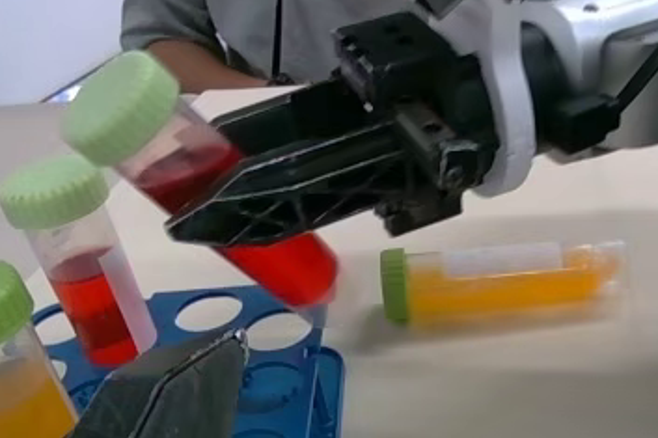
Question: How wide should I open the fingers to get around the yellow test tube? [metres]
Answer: Around 0.037 meters.

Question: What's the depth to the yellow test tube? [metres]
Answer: Around 0.353 meters.

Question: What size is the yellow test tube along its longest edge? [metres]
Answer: Around 0.113 meters.

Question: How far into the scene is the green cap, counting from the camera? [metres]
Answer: Around 0.249 meters.

